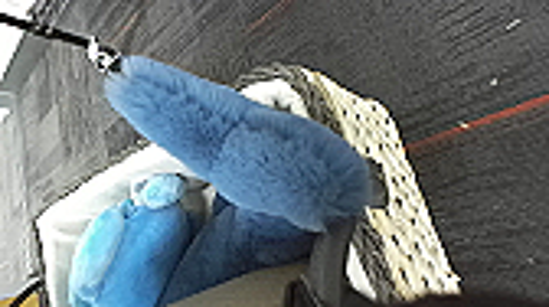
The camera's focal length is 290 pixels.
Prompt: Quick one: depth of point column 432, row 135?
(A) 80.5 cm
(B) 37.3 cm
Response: B

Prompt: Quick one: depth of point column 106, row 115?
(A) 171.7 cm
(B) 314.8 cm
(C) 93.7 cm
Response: C

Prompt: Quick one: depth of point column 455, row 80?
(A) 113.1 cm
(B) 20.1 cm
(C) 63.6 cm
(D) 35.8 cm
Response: D

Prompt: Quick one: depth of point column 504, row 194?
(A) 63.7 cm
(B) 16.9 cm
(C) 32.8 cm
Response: C

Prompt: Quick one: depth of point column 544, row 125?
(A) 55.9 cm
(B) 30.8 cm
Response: B

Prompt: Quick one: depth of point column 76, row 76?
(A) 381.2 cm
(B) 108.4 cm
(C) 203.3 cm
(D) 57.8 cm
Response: B

